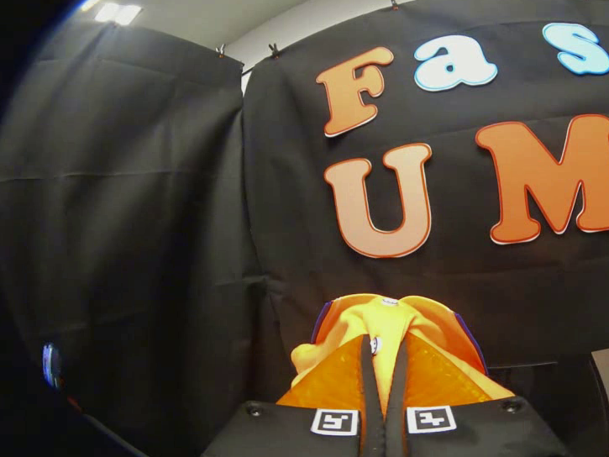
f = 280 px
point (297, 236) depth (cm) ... 90.4
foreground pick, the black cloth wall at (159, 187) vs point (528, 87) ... point (528, 87)
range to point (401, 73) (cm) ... 66.7
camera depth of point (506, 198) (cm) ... 50.0
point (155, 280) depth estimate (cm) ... 68.2
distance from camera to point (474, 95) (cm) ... 53.1
